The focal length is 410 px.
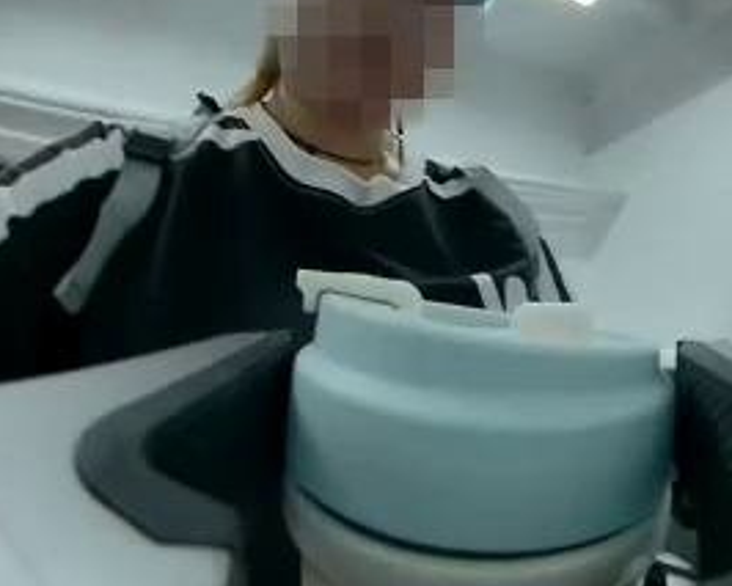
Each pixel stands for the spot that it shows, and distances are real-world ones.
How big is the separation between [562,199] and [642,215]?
2.090 feet

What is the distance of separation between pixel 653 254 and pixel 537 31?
192.3 cm

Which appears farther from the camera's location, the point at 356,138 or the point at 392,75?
the point at 356,138

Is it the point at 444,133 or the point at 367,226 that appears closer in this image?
the point at 367,226

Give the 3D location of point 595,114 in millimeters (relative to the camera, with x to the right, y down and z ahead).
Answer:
(1947, -1456, 2956)

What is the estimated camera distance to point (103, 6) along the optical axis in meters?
2.44

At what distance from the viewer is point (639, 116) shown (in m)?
2.47

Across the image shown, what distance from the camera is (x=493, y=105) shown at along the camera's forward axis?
9.629 feet

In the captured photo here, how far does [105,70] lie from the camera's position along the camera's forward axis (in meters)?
2.54

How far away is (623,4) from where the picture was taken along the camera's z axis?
1.99 meters

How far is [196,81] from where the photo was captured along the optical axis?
2.65 m

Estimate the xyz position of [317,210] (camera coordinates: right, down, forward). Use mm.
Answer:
(-36, -59, 310)

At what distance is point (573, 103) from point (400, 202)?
11.790ft

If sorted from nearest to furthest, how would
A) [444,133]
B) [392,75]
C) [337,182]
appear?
1. [392,75]
2. [337,182]
3. [444,133]

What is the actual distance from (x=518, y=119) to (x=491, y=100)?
0.29 metres

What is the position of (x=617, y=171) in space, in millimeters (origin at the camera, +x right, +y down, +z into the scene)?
(1964, -862, 2784)

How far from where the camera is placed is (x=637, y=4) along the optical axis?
1874 mm

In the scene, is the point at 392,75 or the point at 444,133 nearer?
the point at 392,75

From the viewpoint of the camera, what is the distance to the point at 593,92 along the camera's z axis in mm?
2948

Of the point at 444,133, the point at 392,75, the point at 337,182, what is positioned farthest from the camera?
the point at 444,133

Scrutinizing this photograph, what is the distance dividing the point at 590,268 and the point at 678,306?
88.5 centimetres

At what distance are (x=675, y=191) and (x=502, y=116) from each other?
57.78 inches

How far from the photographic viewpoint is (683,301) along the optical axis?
2.30 m
